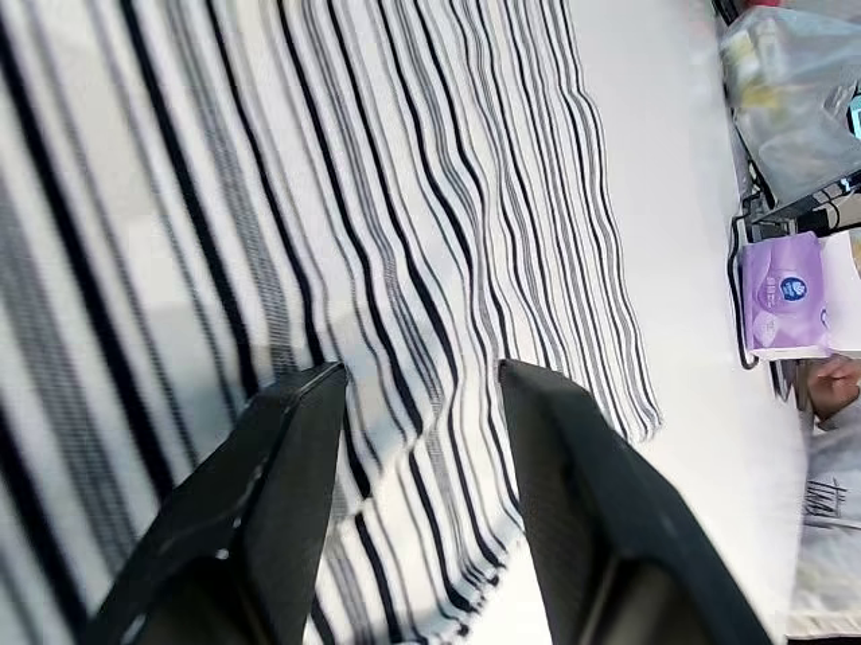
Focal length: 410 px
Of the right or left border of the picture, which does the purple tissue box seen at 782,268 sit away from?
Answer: left
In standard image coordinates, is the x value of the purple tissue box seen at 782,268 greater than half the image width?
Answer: yes
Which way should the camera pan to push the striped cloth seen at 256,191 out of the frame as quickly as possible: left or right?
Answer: right
